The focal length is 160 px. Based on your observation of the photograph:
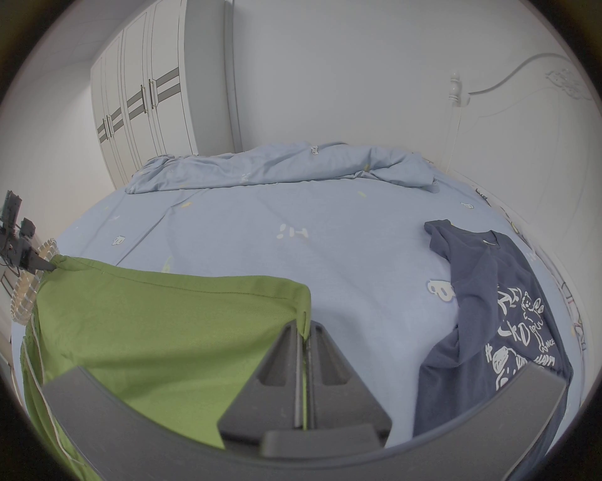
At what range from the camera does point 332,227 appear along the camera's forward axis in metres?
0.26

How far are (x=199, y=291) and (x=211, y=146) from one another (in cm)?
129.6

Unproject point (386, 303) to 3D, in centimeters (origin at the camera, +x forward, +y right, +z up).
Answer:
(15.3, 9.0, -6.7)

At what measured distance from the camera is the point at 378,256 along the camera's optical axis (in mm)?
209

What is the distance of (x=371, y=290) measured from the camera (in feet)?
0.55

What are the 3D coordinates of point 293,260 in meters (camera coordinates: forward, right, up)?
(0.207, -0.009, -0.025)

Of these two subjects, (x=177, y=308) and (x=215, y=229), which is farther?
(x=215, y=229)

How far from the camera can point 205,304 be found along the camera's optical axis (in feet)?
0.42

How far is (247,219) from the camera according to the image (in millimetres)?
285

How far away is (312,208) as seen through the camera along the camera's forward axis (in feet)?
1.03

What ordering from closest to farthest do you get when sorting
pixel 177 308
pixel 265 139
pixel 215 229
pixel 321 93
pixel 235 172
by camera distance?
pixel 177 308 < pixel 215 229 < pixel 235 172 < pixel 321 93 < pixel 265 139

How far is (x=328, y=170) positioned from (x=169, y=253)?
43.7 cm

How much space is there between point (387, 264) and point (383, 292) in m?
0.05

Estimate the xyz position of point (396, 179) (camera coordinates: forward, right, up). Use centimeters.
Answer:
(43.5, 29.2, 18.6)

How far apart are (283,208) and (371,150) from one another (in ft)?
1.25

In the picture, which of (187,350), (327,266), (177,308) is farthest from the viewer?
(327,266)

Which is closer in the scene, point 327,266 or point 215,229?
point 327,266

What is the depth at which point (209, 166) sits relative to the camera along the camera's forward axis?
19.40 inches

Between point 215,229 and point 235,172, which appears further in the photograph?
point 235,172

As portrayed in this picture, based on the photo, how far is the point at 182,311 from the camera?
12.2 cm

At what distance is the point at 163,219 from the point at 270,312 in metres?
0.36

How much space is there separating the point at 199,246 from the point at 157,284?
0.10m

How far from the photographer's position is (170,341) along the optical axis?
10.0cm
